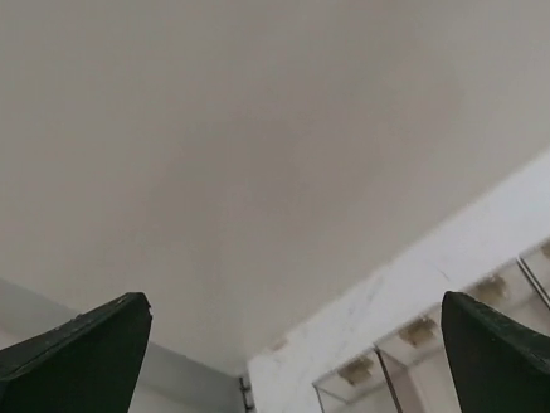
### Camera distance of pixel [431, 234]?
58.0 cm

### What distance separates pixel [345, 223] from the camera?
54.3 cm

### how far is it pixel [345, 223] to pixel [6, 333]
38.3 cm

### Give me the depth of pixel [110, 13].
36.8 cm

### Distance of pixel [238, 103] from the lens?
43.0 cm

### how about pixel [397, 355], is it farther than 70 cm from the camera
No

